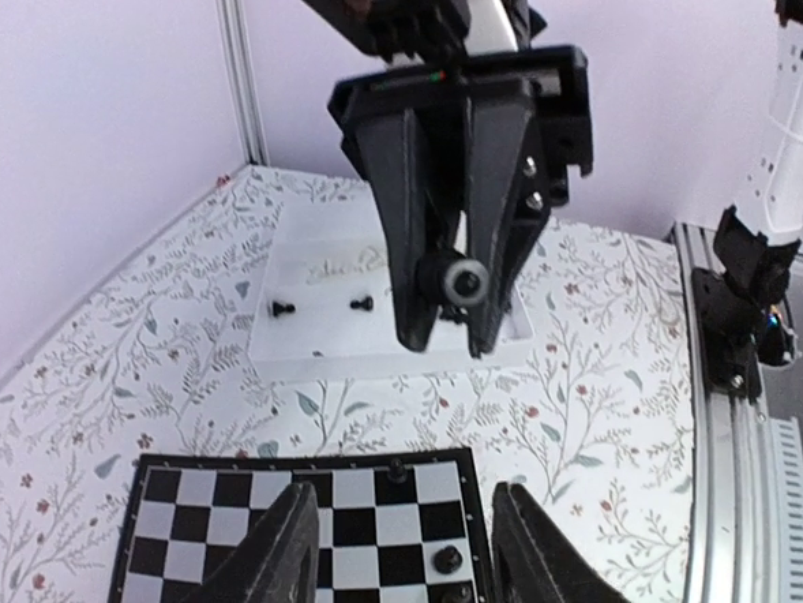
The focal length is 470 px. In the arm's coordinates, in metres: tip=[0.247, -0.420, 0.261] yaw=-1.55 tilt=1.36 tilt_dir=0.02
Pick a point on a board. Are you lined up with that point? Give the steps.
Board: at (194, 506)
Spot straight below the gripper: below the image
Offset right in the image ≈ -0.169 m
Offset up in the image ≈ 0.088 m
Image right, in the arm's axes = (cos(yaw), sin(yaw)) = (cos(-1.55), sin(-1.55)) = (0.021, -1.000)
Image up, in the arm's axes = (-sin(yaw), cos(yaw)) = (1.000, 0.021)
Move = offset right × image right + offset up × image up = -0.169 × (0.021, -1.000) + 0.088 × (1.000, 0.021) = (0.084, 0.171) m
Goal = tip + move = (0.247, -0.420) + (0.084, 0.171) = (0.331, -0.249) m
Distance to move = √(0.084² + 0.171²) = 0.191 m
Lined up (within 0.02 m)? 0.191 ≥ 0.02, so no
